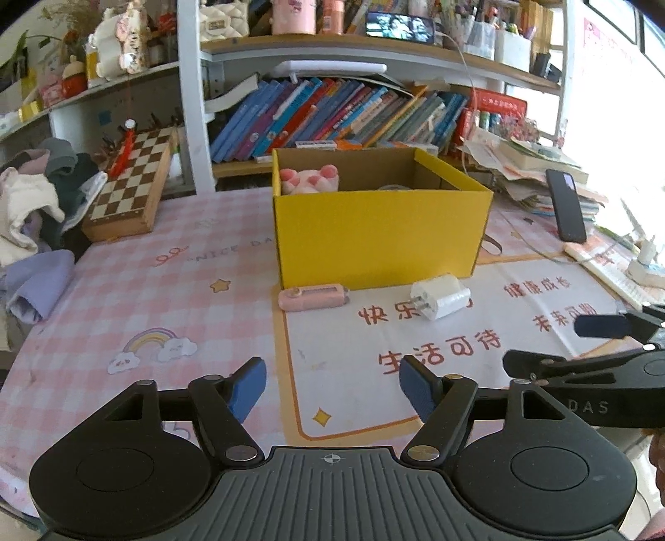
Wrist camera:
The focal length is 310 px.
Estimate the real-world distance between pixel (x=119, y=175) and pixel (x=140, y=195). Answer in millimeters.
103mm

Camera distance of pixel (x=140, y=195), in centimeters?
45.0cm

